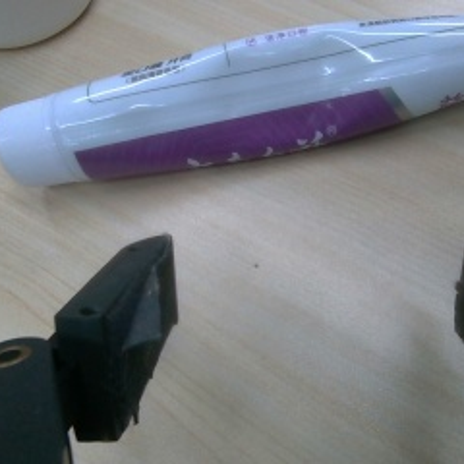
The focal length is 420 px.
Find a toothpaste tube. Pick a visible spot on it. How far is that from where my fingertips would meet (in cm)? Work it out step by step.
Where the fingertips would meet: pixel (310, 256), depth ~ 11.2 cm
Toothpaste tube: pixel (285, 91), depth ~ 13.3 cm
Forward = object depth - fingertip depth = 13.3 - 11.2 = 2.1 cm
Right of the fingertips ~ -0.6 cm
Down from the fingertips ~ -5.1 cm
Total distance = sqrt(forward**2 + right**2 + down**2) = sqrt(2.1**2 + (-0.6)**2 + (-5.1)**2) = 5.5 cm
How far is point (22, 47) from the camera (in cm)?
18.3
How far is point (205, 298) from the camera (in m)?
0.131
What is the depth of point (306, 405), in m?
0.116
